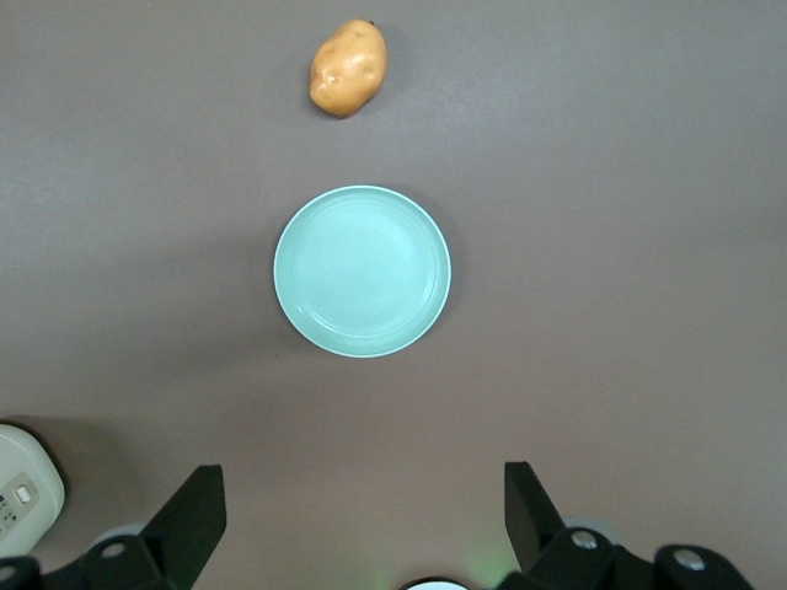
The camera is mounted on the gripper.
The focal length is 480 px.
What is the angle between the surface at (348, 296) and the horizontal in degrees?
1

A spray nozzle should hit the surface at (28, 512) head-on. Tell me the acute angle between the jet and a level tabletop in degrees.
2

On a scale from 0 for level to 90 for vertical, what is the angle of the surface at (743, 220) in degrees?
0

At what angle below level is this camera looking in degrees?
74

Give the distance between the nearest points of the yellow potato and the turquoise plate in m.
0.071

